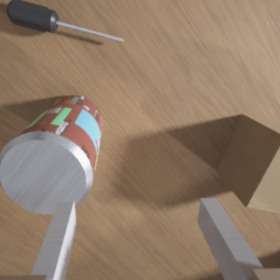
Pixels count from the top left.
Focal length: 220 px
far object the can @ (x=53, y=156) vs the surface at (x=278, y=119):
surface at (x=278, y=119)
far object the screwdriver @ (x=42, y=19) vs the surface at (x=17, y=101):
surface at (x=17, y=101)
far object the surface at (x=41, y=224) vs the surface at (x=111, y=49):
surface at (x=41, y=224)
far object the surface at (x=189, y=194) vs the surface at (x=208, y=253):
surface at (x=208, y=253)
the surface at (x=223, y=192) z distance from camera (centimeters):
31.5
